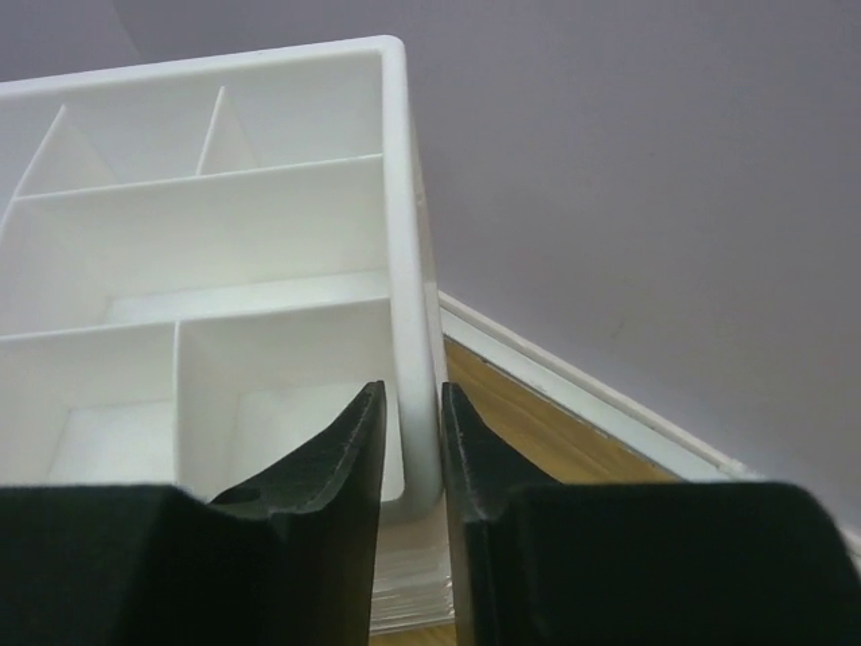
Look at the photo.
Looking down the gripper's axis, the fingertips are behind the white organiser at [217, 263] by 75mm.
The lateral correction needed for the white organiser is to the left.
